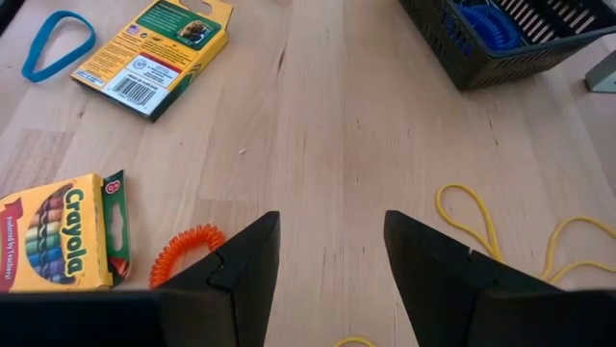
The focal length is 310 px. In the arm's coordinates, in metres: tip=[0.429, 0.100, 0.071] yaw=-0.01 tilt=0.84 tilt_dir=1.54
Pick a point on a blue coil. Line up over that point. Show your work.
Blue coil: at (491, 22)
Spot straight below the gripper: (321, 269)
Offset right in the picture: about 0.141 m
Offset up in the picture: about 0.189 m
Picture right, in the arm's axes = (cos(yaw), sin(yaw)) = (cos(-0.01), sin(-0.01)) = (1.000, -0.010)
Picture up, in the arm's axes = (-sin(yaw), cos(yaw)) = (0.010, 1.000)
Move = offset right * picture right + offset up * picture up = 0.141 * (1.000, -0.010) + 0.189 * (0.010, 1.000) = (0.143, 0.188) m
New position = tip + move = (0.429, 0.100) + (0.143, 0.188) = (0.572, 0.288) m
Distance to move = sqrt(0.143^2 + 0.188^2) = 0.236 m
Lined up already (within 0.02 m)? 0.236 >= 0.02, so no
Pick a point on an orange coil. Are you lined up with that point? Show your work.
Orange coil: at (197, 236)
Spot straight below the gripper: (321, 269)
Offset right in the picture: about -0.072 m
Offset up in the picture: about 0.016 m
Picture right, in the arm's axes = (cos(yaw), sin(yaw)) = (cos(-0.01), sin(-0.01)) = (1.000, -0.010)
Picture up, in the arm's axes = (-sin(yaw), cos(yaw)) = (0.010, 1.000)
Move = offset right * picture right + offset up * picture up = -0.072 * (1.000, -0.010) + 0.016 * (0.010, 1.000) = (-0.072, 0.017) m
New position = tip + move = (0.429, 0.100) + (-0.072, 0.017) = (0.357, 0.117) m
Distance to move = sqrt((-0.072)^2 + 0.017^2) = 0.074 m
Lined up (within 0.02 m)? 0.074 >= 0.02, so no
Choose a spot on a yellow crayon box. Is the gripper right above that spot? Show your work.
Yellow crayon box: at (144, 67)
Spot straight below the gripper: (321, 269)
Offset right in the picture: about -0.129 m
Offset up in the picture: about 0.140 m
Picture right, in the arm's axes = (cos(yaw), sin(yaw)) = (cos(-0.01), sin(-0.01)) = (1.000, -0.010)
Picture up, in the arm's axes = (-sin(yaw), cos(yaw)) = (0.010, 1.000)
Move = offset right * picture right + offset up * picture up = -0.129 * (1.000, -0.010) + 0.140 * (0.010, 1.000) = (-0.128, 0.141) m
New position = tip + move = (0.429, 0.100) + (-0.128, 0.141) = (0.301, 0.241) m
Distance to move = sqrt((-0.128)^2 + 0.141^2) = 0.190 m
Lined up (within 0.02 m)? 0.190 >= 0.02, so no
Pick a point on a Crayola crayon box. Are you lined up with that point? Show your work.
Crayola crayon box: at (61, 254)
Spot straight below the gripper: (321, 269)
Offset right in the picture: about -0.143 m
Offset up in the picture: about 0.004 m
Picture right, in the arm's axes = (cos(yaw), sin(yaw)) = (cos(-0.01), sin(-0.01)) = (1.000, -0.010)
Picture up, in the arm's axes = (-sin(yaw), cos(yaw)) = (0.010, 1.000)
Move = offset right * picture right + offset up * picture up = -0.143 * (1.000, -0.010) + 0.004 * (0.010, 1.000) = (-0.143, 0.005) m
New position = tip + move = (0.429, 0.100) + (-0.143, 0.005) = (0.286, 0.105) m
Distance to move = sqrt((-0.143)^2 + 0.005^2) = 0.143 m
Lined up (within 0.02 m)? 0.143 >= 0.02, so no
